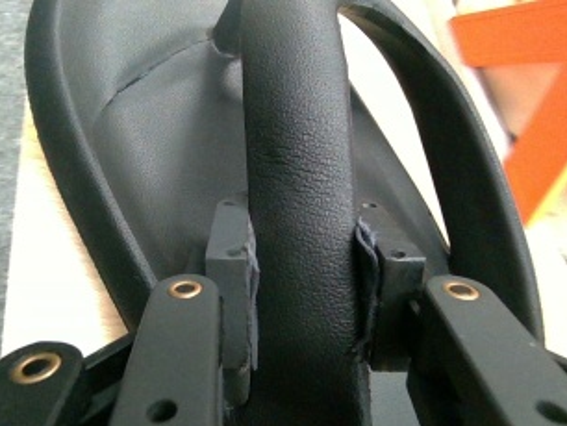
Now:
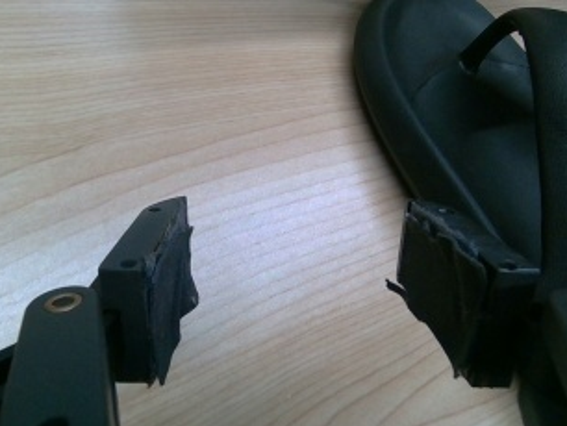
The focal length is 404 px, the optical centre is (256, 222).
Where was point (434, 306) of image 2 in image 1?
on the gripper
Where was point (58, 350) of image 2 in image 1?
on the gripper
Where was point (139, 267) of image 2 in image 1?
on the gripper
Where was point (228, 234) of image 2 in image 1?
out of view
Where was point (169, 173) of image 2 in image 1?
out of view
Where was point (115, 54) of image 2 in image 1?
hidden
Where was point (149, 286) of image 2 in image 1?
on the gripper
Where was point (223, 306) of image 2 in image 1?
out of view
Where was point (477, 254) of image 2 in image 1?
on the gripper
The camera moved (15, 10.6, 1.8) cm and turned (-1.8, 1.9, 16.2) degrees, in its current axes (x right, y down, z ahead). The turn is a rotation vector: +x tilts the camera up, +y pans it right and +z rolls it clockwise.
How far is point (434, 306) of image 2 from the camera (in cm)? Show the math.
In image 1: it moves with the camera, so can't triangulate
Depth ≈ 8.9 cm
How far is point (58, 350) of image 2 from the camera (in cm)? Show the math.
In image 1: it moves with the camera, so can't triangulate
Depth ≈ 5.9 cm
